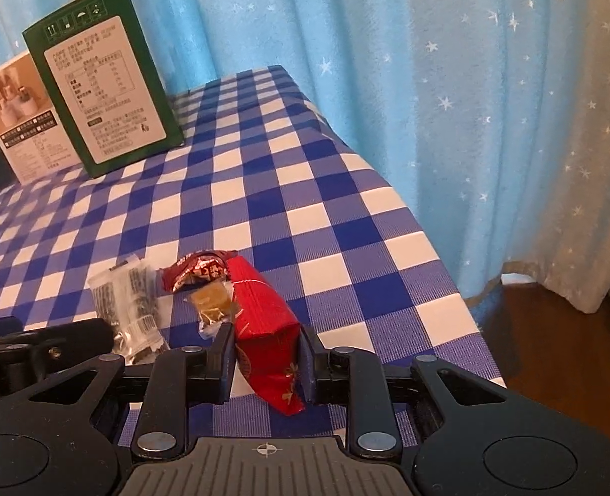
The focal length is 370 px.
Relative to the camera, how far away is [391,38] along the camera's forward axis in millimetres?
578

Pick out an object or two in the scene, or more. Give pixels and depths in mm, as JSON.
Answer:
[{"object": "checked worktop", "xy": [267, 177], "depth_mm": 308}, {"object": "red snack packet", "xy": [267, 333], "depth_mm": 126}]

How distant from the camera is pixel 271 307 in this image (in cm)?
13.4

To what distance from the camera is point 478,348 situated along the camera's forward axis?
0.559ft

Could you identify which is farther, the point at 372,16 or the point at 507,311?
the point at 507,311

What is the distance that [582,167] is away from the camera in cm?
73.2

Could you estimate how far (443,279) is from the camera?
0.676 feet

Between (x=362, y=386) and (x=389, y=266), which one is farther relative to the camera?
(x=389, y=266)

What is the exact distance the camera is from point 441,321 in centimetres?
18.7

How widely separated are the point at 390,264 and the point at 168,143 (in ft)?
0.968

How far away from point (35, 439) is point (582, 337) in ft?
4.115

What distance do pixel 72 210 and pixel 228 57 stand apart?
1.320 feet

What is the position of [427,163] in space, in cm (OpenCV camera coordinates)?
(25.7, -17.4, 74.3)

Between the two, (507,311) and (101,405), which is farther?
(507,311)

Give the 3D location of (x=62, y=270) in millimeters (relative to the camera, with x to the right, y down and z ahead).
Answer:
(-207, 20, 275)

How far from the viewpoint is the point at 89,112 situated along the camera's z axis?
344mm

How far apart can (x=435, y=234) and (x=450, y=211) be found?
0.259 ft

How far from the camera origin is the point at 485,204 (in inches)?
30.08
